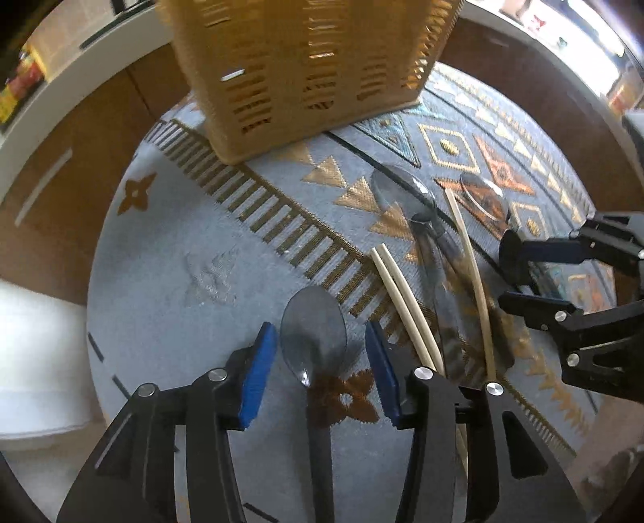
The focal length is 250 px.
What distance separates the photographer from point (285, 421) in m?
0.113

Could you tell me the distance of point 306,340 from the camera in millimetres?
125

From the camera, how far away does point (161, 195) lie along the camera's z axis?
144 mm

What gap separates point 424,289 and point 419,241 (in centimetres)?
3.0

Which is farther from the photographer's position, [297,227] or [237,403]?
[297,227]

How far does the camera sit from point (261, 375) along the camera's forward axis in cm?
9.0

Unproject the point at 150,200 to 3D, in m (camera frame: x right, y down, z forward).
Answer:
(-0.124, -0.047, 0.143)

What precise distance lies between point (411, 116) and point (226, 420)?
232 mm

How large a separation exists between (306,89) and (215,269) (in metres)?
0.120

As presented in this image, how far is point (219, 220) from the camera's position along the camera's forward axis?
140mm

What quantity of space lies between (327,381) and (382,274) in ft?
0.213

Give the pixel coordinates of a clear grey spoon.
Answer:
[314,334]

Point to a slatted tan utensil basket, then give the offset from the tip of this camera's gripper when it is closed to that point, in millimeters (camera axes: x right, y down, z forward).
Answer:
[310,73], offset (-6, -143, -23)

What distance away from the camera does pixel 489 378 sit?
11.8cm

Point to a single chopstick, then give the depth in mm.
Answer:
(478,287), 131 mm

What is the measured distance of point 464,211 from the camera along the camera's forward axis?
150 millimetres

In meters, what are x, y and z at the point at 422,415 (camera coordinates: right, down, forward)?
(0.030, 0.044, 0.060)

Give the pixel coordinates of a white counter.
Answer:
[48,109]

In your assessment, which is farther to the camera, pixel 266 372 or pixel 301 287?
pixel 301 287

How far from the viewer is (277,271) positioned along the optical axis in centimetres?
13.4
